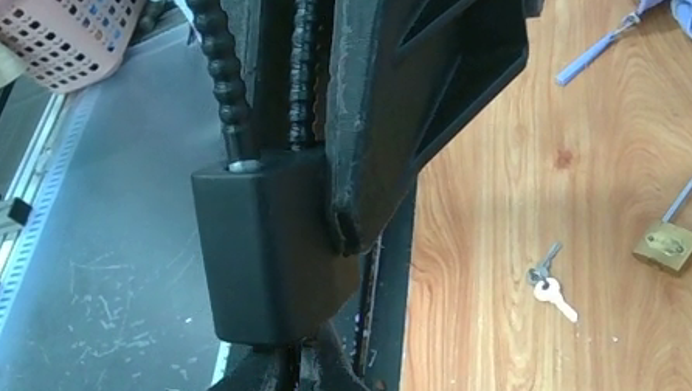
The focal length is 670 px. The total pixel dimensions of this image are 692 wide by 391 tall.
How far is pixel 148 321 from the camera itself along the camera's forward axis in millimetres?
610

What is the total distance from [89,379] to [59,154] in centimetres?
39.7

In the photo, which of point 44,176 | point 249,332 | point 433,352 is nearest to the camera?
point 249,332

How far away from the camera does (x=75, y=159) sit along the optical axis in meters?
0.870

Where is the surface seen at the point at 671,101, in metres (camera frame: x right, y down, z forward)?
(0.223, -0.064, 0.469)

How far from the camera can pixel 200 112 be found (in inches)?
30.32

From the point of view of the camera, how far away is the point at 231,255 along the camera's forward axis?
0.110 m

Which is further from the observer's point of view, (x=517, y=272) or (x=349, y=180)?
(x=517, y=272)

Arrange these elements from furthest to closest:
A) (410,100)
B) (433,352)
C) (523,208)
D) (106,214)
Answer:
(106,214)
(523,208)
(433,352)
(410,100)

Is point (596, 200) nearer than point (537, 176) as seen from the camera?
Yes

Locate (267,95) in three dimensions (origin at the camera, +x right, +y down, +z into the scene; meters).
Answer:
(-0.015, -0.019, 0.132)

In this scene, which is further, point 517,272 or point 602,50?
point 602,50

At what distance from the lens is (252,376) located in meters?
0.105

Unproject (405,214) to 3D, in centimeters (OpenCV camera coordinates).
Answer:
(4.7, 1.6, 53.2)

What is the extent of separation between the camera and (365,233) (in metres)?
0.120

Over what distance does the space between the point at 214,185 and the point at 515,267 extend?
37.4 centimetres

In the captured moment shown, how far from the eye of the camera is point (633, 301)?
40.0cm

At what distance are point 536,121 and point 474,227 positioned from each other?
98mm

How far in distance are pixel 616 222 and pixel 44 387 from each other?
0.540m

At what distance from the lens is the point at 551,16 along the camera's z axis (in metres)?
0.574

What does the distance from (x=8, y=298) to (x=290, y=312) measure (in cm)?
76.3

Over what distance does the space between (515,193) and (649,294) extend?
0.123 m

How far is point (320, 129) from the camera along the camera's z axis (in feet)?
0.426
